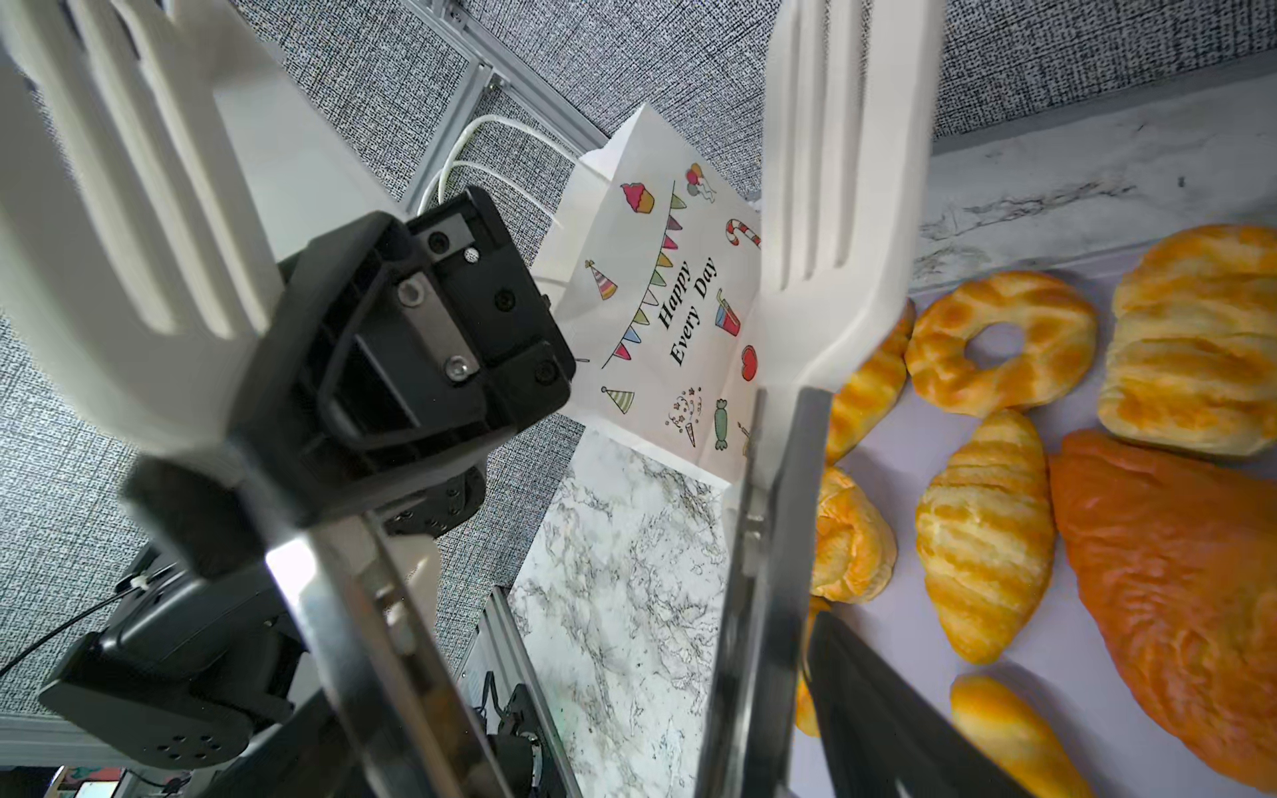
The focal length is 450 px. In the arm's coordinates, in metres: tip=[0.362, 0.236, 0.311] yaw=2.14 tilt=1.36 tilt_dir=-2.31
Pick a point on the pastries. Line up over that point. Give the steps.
Pastries: at (989, 540)
Where the gripper would land: (614, 638)
Gap right in the image ≈ 0.032 m
Gap up in the image ≈ 0.084 m
Image right, in the arm's axes = (cos(yaw), sin(yaw)) = (cos(2.14), sin(2.14)) = (-0.539, 0.842)
Image up, in the arm's axes = (-sin(yaw), cos(yaw)) = (-0.842, -0.539)
Move = gap right × image right + gap up × image up = 0.032 × (-0.539, 0.842) + 0.084 × (-0.842, -0.539) = (-0.088, -0.018) m
Goal = tip + move = (0.362, 0.236) + (-0.088, -0.018) = (0.274, 0.218) m
Length of the move = √((-0.088)² + (-0.018)²) = 0.090 m
Lined up before moving (within 0.02 m)? 0.090 ≥ 0.02, so no
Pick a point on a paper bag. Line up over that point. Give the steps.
Paper bag: at (664, 309)
Where the gripper would land: (614, 638)
Gap right in the image ≈ -0.055 m (as if seen from straight overhead; perspective puts the point's pixel right of the landing spot)
Gap up in the image ≈ 0.244 m
Image right, in the arm's axes = (cos(yaw), sin(yaw)) = (cos(2.14), sin(2.14)) = (-0.539, 0.842)
Image up, in the arm's axes = (-sin(yaw), cos(yaw)) = (-0.842, -0.539)
Move = gap right × image right + gap up × image up = -0.055 × (-0.539, 0.842) + 0.244 × (-0.842, -0.539) = (-0.176, -0.178) m
Goal = tip + move = (0.362, 0.236) + (-0.176, -0.178) = (0.186, 0.058) m
Length of the move = √((-0.176)² + (-0.178)²) = 0.250 m
Lined up before moving (within 0.02 m)? 0.250 ≥ 0.02, so no
